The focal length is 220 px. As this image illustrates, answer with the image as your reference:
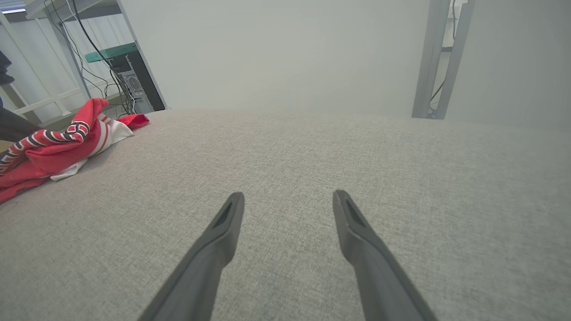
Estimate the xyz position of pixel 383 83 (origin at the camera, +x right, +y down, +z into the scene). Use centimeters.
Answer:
(22.2, -21.8, 49.9)

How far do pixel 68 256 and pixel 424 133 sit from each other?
317mm

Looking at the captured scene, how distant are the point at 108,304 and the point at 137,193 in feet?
0.337

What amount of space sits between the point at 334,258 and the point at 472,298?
0.059m

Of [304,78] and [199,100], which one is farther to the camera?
[199,100]

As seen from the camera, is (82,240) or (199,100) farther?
(199,100)

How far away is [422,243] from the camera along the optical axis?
11.3 centimetres

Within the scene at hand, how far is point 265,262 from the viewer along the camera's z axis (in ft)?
0.391

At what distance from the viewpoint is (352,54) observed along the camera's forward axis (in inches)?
19.51

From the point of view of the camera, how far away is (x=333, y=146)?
8.27 inches

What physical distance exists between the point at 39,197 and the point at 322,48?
565 mm

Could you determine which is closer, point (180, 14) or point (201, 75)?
point (180, 14)

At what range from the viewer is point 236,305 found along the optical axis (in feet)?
0.343

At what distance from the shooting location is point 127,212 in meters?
0.178

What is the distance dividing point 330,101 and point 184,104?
1.979 feet

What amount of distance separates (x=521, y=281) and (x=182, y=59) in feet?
2.998

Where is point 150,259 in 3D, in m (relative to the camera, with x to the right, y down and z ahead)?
(-0.086, 0.051, 0.137)

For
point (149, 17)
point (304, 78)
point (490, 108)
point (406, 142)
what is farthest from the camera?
point (149, 17)

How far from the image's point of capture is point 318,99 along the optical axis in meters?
0.595

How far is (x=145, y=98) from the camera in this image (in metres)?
1.346

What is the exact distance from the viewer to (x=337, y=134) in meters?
0.234

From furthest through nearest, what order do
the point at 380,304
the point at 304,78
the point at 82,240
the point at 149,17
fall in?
the point at 149,17 > the point at 304,78 > the point at 82,240 > the point at 380,304

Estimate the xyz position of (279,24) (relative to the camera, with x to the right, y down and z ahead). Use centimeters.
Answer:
(-1.7, -37.7, 53.3)
